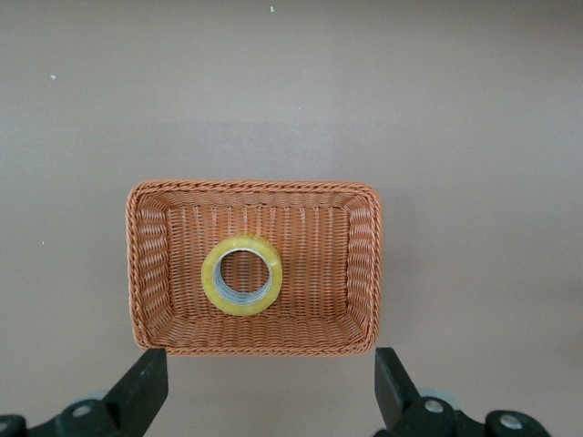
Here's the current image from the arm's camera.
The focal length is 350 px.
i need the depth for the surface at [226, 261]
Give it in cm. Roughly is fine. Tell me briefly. Depth: 53 cm.
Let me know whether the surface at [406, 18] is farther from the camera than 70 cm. No
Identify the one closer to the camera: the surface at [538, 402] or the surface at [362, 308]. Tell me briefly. It's the surface at [362, 308].
